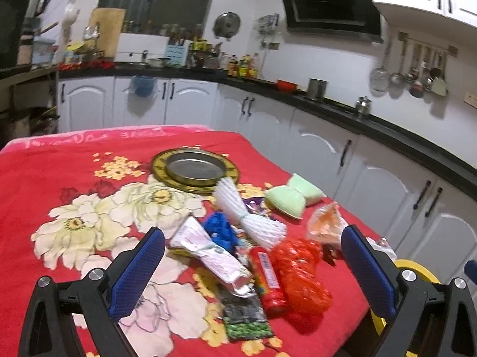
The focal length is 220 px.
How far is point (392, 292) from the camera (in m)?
0.058
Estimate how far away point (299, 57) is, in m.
1.654
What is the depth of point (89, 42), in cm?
109.9
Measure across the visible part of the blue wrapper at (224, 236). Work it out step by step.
Real span ≈ 6.2 cm
Opposite edges: (210, 215), (235, 253)
Span in the image = √((235 − 210)² + (253 − 215)²) = 45 px
